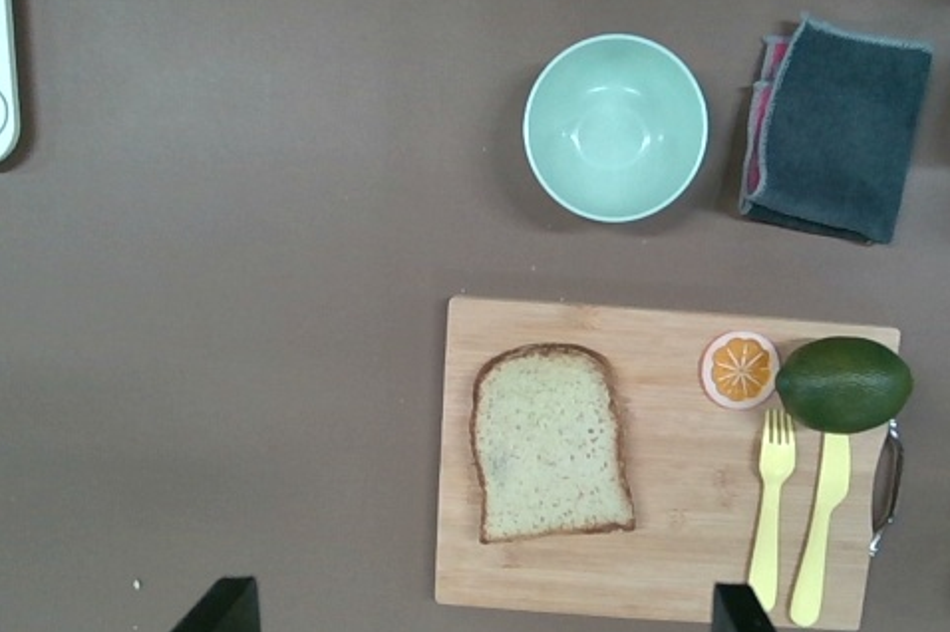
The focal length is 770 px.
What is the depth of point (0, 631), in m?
0.614
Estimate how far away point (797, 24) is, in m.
0.544
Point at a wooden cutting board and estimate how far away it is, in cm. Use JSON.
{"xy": [690, 448], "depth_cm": 57.2}
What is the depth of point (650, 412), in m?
0.569
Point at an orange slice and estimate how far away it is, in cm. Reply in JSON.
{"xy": [740, 362], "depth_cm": 55.9}
